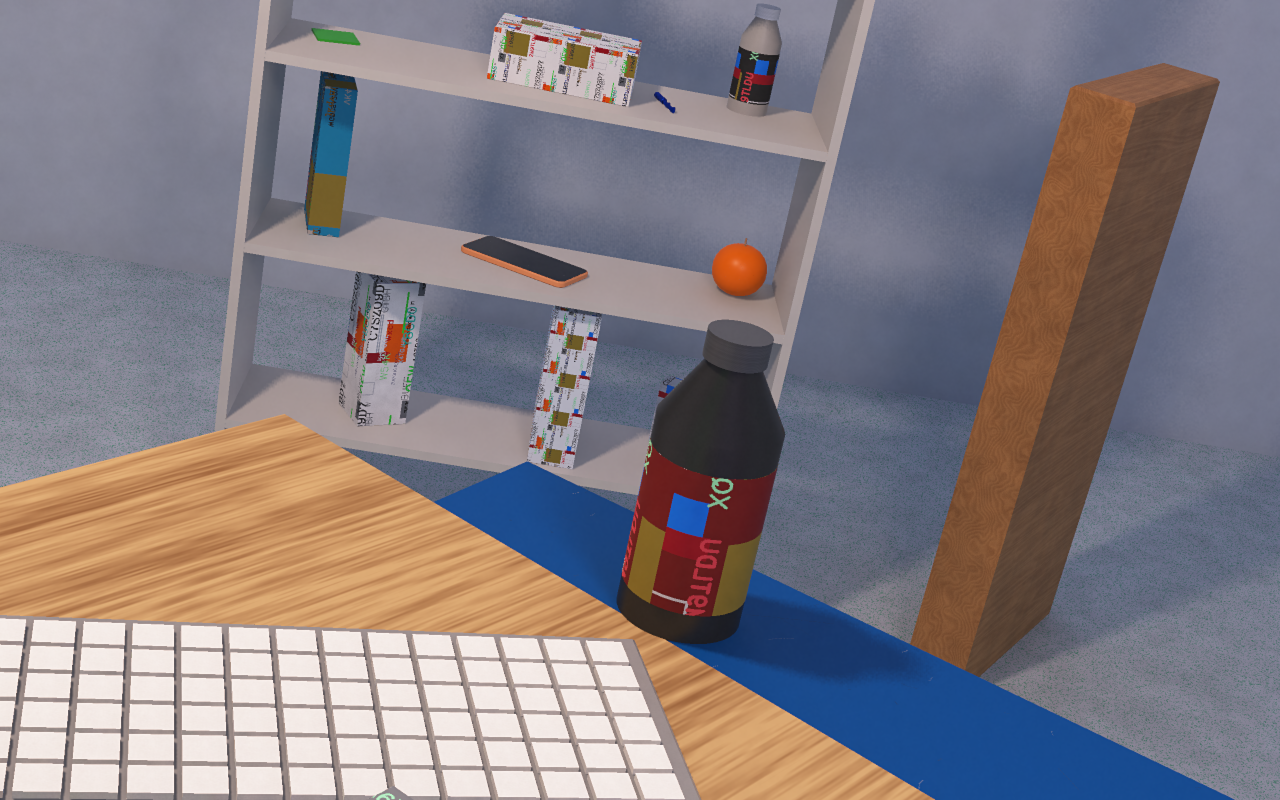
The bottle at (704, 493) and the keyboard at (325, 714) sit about 0.20 metres from each other.
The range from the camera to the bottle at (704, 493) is 0.79 metres.
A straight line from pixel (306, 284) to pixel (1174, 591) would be 1.64 metres long.
